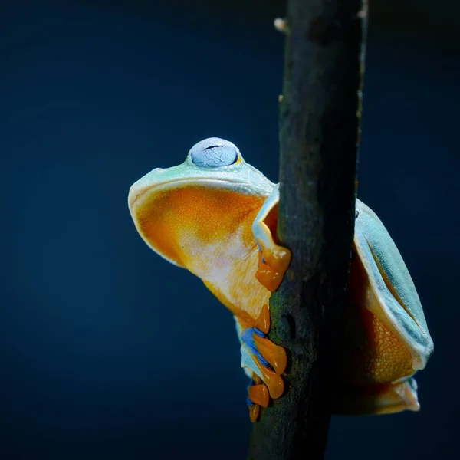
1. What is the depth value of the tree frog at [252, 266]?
16.1 cm
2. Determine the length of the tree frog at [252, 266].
7.2 cm
